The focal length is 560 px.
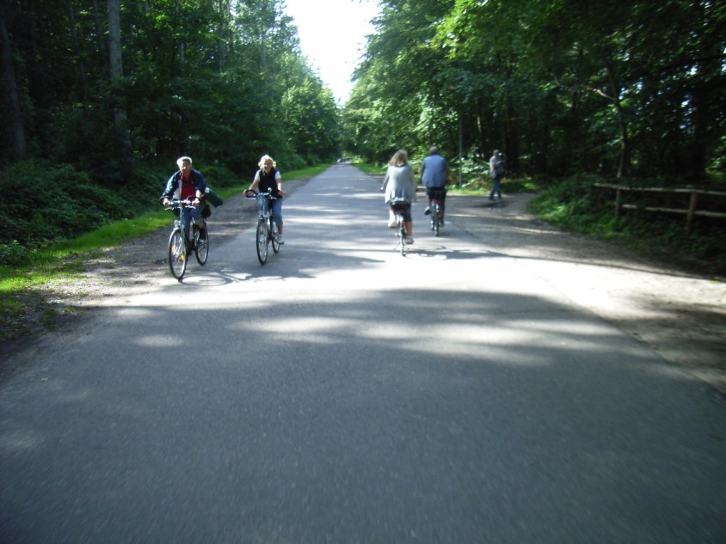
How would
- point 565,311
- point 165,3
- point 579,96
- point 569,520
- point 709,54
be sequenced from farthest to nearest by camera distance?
point 165,3
point 579,96
point 709,54
point 565,311
point 569,520

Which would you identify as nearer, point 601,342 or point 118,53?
point 601,342

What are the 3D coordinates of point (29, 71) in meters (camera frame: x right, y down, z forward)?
(-19.23, -11.57, 32.03)

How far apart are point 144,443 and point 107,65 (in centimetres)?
2503

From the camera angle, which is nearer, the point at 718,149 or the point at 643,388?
the point at 643,388

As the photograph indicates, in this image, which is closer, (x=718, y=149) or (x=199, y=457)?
(x=199, y=457)

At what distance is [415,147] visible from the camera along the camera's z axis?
36844 mm

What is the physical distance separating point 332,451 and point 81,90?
35.9 metres

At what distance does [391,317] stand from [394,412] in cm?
243

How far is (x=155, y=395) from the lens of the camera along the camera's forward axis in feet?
13.8

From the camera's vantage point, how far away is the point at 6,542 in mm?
2555

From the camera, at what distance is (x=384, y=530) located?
8.55 feet

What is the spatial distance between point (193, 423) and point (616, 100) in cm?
1483

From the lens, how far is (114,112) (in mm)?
20766

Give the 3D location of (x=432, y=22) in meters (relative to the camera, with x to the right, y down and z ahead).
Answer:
(2.71, -9.77, 21.73)

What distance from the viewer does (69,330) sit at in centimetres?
609

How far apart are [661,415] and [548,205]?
14065 millimetres

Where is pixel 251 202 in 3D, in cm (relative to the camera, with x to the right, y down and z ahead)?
(-445, -278, 2217)

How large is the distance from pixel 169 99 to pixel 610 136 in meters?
16.7

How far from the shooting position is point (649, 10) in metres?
10.3

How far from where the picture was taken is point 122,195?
720 inches

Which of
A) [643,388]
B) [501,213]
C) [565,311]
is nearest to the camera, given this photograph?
[643,388]

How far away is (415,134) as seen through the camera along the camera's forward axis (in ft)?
101
